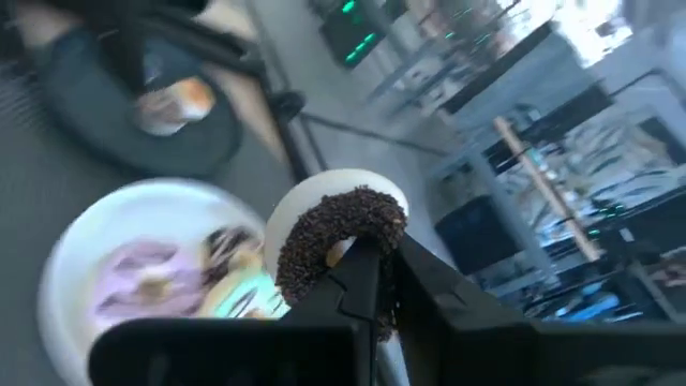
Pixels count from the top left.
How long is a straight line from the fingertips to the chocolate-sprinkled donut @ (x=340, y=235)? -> roughly 0.015 metres
